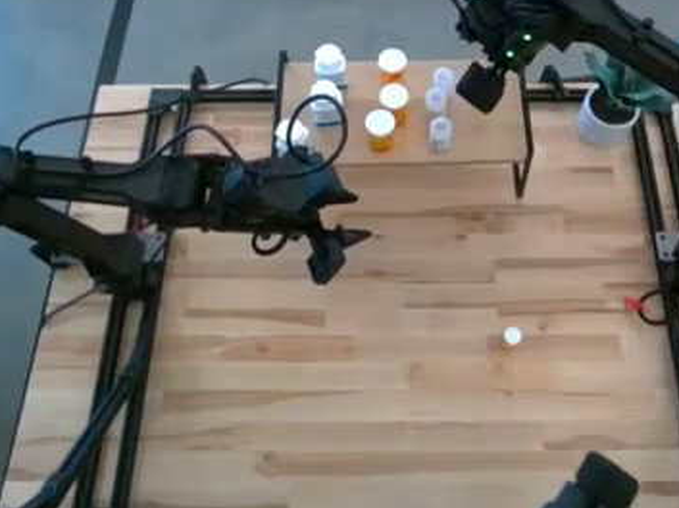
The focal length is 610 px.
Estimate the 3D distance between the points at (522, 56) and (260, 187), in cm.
40.6
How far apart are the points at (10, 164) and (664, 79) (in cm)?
72.7
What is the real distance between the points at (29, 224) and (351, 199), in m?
0.41
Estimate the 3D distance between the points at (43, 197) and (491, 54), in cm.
59.6
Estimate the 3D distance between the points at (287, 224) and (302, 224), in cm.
2.1
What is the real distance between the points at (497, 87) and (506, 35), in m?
0.07
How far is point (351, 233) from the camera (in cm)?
78.7
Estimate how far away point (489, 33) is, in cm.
83.4
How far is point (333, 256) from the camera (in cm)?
72.1
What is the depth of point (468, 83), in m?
0.84
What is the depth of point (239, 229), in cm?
71.4
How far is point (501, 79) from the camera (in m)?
0.88
